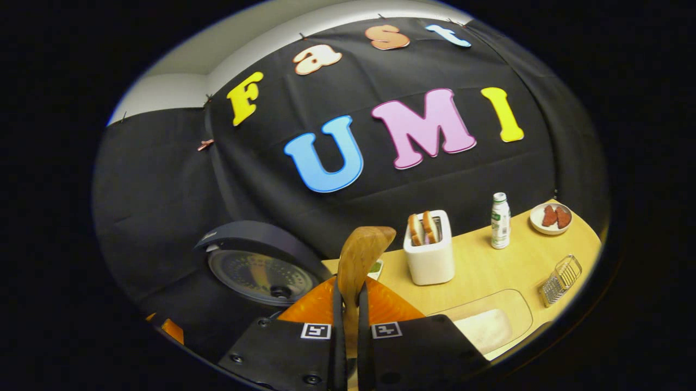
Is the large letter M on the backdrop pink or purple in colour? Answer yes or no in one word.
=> Yes
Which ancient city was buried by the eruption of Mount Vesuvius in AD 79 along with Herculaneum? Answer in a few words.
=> Pompeii
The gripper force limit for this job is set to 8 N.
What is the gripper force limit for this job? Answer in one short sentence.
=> The gripper force limit is 8 N.
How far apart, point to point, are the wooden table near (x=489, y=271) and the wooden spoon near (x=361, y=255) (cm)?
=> 49.4
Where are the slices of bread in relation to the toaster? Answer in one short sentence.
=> The slices of bread are sticking out of the top of the toaster.
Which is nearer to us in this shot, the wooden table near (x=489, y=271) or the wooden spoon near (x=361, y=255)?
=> wooden spoon
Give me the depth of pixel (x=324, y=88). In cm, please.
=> 60.5
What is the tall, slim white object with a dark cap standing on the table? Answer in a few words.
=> A white bottle
